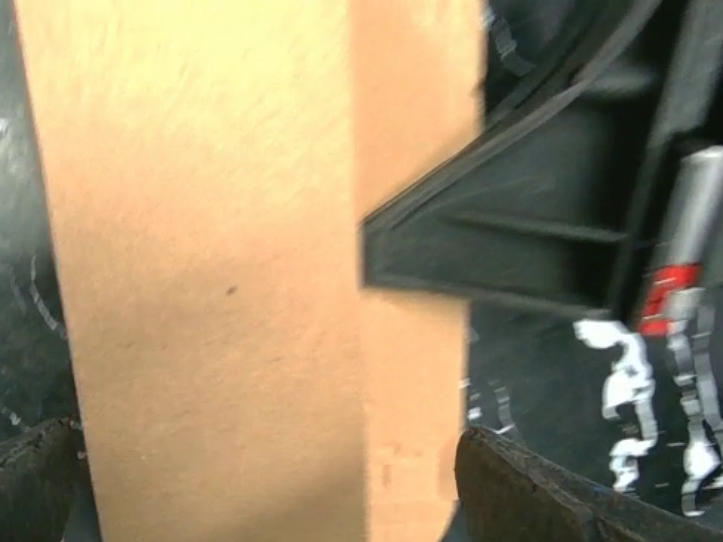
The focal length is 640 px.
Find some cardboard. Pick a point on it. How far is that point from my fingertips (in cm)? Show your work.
Where the fingertips would meet: at (264, 437), depth ~ 14.9 cm
Cardboard: at (191, 92), depth ~ 10.1 cm
Forward = object depth - fingertip depth = 10.1 - 14.9 = -4.8 cm
Right of the fingertips ~ -1.1 cm
Down from the fingertips ~ -6.0 cm
Total distance = sqrt(forward**2 + right**2 + down**2) = sqrt((-4.8)**2 + (-1.1)**2 + (-6.0)**2) = 7.8 cm
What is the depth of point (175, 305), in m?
0.110
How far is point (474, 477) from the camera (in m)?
0.138
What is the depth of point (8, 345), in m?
0.188
